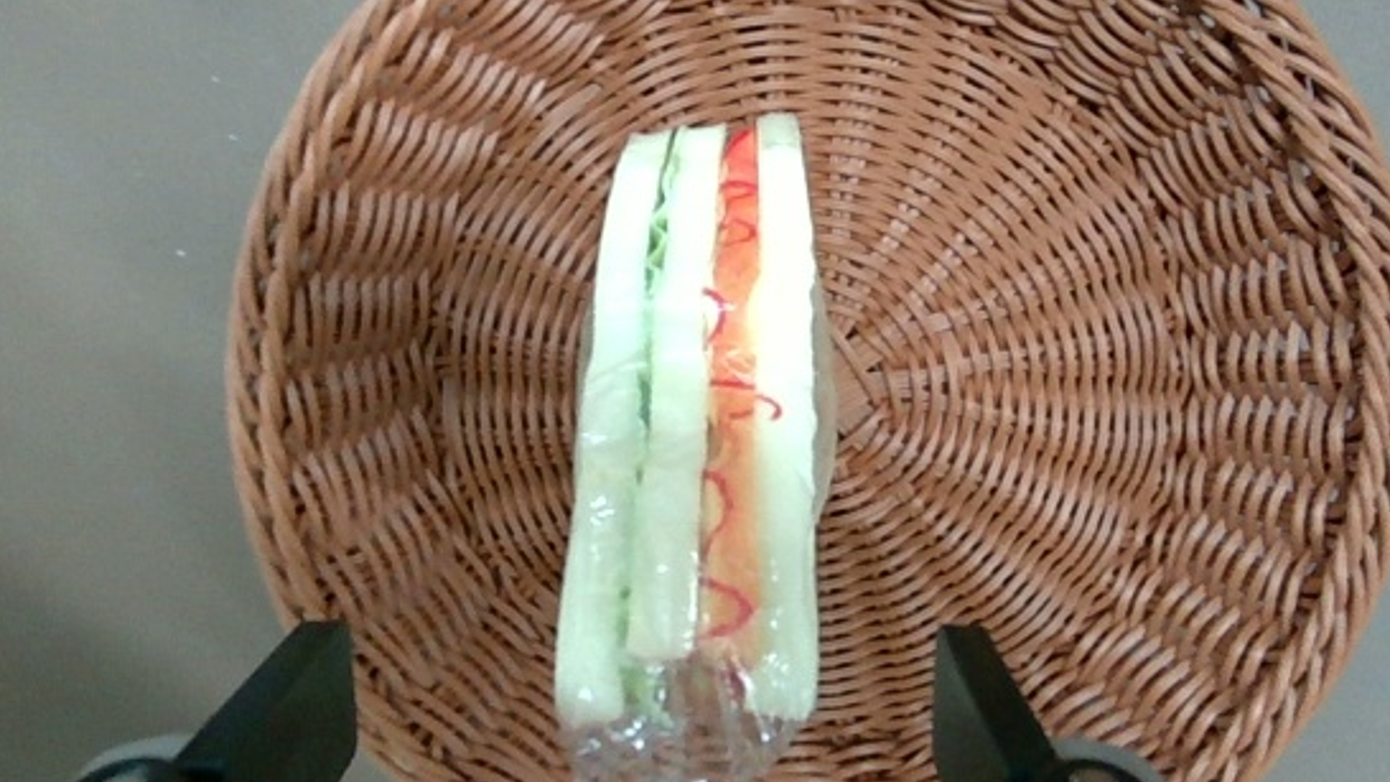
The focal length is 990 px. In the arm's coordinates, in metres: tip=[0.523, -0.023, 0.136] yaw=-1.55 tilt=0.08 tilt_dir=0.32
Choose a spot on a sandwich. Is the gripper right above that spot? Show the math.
Sandwich: pixel (688, 464)
Going straight down, the gripper lands at: (658, 607)
Error right in the picture ≈ 0.004 m
Error up in the picture ≈ 0.022 m
Picture right, in the arm's axes = (cos(yaw), sin(yaw)) = (cos(-1.55), sin(-1.55)) = (0.021, -1.000)
Picture up, in the arm's axes = (-sin(yaw), cos(yaw)) = (1.000, 0.021)
Move = error right · picture right + error up · picture up = 0.004 · (0.021, -1.000) + 0.022 · (1.000, 0.021) = (0.022, -0.004) m
New position = tip + move = (0.523, -0.023) + (0.022, -0.004) = (0.545, -0.027) m
Distance to move = √(0.022² + (-0.004)²) = 0.022 m
Lined up (within 0.02 m)? 0.022 ≥ 0.02, so no
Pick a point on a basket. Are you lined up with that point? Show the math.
Basket: pixel (1126, 337)
Going straight down, the gripper lands at: (658, 607)
Error right in the picture ≈ 0.123 m
Error up in the picture ≈ 0.036 m
Picture right, in the arm's axes = (cos(yaw), sin(yaw)) = (cos(-1.55), sin(-1.55)) = (0.021, -1.000)
Picture up, in the arm's axes = (-sin(yaw), cos(yaw)) = (1.000, 0.021)
Move = error right · picture right + error up · picture up = 0.123 · (0.021, -1.000) + 0.036 · (1.000, 0.021) = (0.039, -0.122) m
New position = tip + move = (0.523, -0.023) + (0.039, -0.122) = (0.562, -0.145) m
Distance to move = √(0.039² + (-0.122)²) = 0.128 m
Lined up (within 0.02 m)? 0.128 ≥ 0.02, so no
